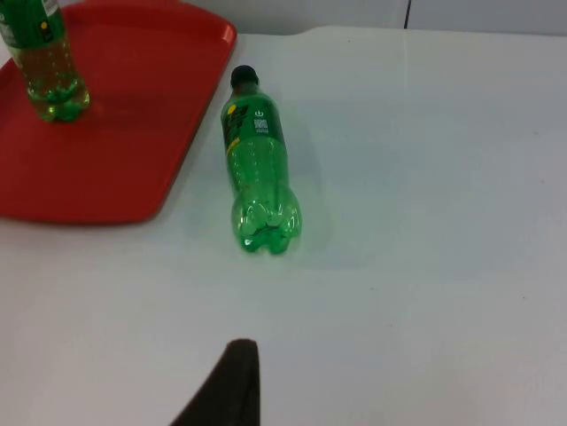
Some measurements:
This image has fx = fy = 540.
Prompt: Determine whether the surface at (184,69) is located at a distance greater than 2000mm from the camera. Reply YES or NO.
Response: NO

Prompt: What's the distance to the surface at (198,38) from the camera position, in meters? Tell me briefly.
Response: The z-distance from the camera to the surface at (198,38) is 0.710m.

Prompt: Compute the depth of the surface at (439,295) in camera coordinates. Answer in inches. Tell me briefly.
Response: The surface at (439,295) lies at roughly 18.0in from the camera.

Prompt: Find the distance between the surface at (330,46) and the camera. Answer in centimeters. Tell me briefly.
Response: From the viewpoint of this photo, the surface at (330,46) is 70.3cm away.

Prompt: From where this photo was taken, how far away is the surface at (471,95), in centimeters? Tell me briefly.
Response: The surface at (471,95) is at a depth of 63.3cm.

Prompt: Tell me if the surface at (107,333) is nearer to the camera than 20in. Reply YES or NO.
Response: YES

